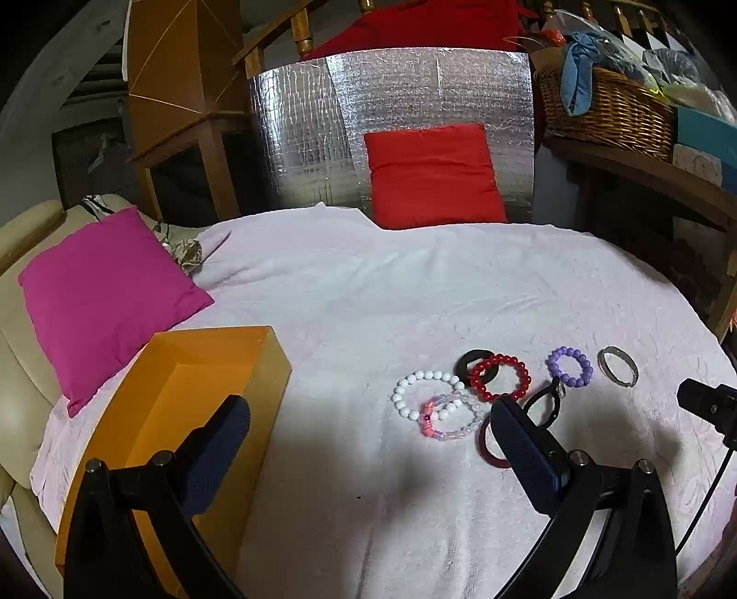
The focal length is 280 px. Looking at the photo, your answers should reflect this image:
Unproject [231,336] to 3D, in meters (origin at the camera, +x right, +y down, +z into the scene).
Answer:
(-0.151, 0.021, 0.288)

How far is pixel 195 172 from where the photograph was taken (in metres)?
0.74

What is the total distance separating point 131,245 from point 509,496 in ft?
2.38

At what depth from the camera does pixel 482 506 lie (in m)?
0.17

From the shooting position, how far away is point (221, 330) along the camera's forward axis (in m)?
0.28

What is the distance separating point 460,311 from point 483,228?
0.36m

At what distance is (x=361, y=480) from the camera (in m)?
0.20

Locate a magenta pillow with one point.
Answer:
(106,295)

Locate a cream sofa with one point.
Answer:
(19,350)

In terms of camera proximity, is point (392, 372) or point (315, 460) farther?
point (392, 372)

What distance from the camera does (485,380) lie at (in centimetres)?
25.9

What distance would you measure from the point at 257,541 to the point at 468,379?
0.24m

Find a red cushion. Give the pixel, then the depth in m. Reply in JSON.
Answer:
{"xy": [433, 175], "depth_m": 0.755}

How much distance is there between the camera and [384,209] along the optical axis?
30.51 inches

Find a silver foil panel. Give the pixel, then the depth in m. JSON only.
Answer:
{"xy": [313, 134], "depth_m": 0.846}

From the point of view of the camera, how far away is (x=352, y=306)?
0.41 m

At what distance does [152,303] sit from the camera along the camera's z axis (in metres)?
0.42

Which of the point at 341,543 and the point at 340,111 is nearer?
the point at 341,543

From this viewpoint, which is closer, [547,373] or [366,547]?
[366,547]

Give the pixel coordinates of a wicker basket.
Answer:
(608, 115)

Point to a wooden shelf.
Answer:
(645, 175)

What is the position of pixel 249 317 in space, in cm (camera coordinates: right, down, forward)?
(-19.1, 0.0, 43.1)

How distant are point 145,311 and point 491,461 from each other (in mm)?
567
